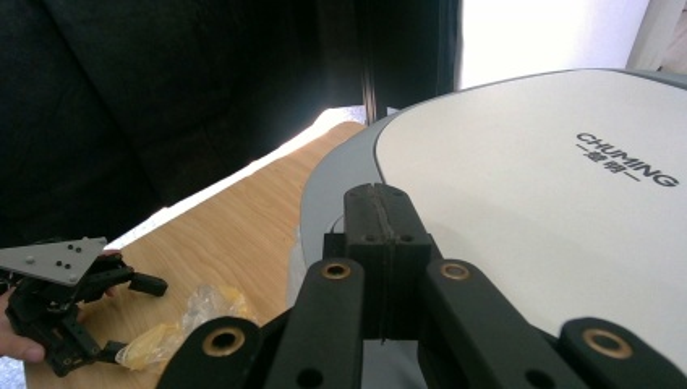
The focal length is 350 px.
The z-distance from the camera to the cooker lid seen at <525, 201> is 12.2 cm.
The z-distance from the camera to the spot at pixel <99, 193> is 114.4 cm.
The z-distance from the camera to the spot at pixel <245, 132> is 140.5 cm.
